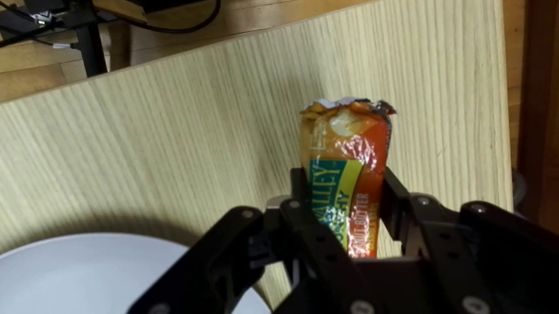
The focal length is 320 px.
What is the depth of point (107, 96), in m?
0.20
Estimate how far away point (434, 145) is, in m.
0.25
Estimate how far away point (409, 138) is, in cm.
24.2
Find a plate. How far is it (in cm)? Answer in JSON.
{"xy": [82, 274], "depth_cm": 23.0}
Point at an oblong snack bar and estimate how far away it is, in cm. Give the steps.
Pixel: (346, 127)
Endpoints: (305, 170), (382, 181)
Apparent span = √((382 − 305)² + (181 − 170)²) = 78 px
True span ≈ 3.6 cm
Distance from the camera = focal length × true span ÷ apparent span = 320 × 3.6 ÷ 78 = 14.8 cm
